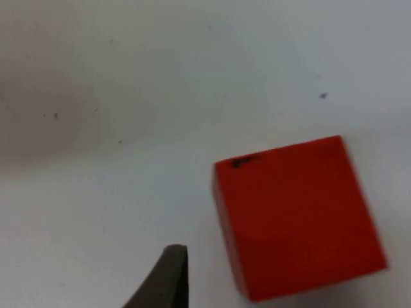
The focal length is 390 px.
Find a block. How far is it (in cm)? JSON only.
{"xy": [299, 215], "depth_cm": 13.1}
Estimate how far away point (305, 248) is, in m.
0.13
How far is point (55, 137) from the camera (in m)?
0.19
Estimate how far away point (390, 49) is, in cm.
20.2
